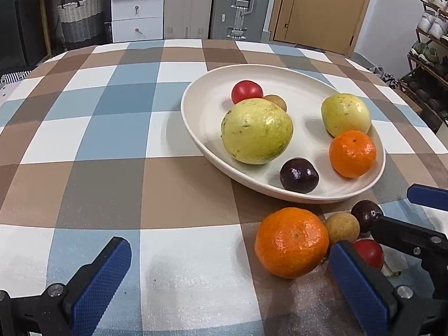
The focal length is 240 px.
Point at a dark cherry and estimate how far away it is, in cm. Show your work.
Position in the image: (299, 175)
Opposite edges: (279, 175), (318, 175)
Span in the image = 318 − 279 = 39 px
Physical span ≈ 2.8 cm
Depth = focal length × physical span / span in the image = 240 × 2.8 / 39 = 17.2 cm
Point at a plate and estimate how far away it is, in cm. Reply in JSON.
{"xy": [207, 100], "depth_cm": 22.8}
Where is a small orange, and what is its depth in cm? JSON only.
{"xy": [290, 238], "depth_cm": 11.6}
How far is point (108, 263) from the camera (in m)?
0.083
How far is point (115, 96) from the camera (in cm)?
23.5
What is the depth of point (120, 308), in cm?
10.4
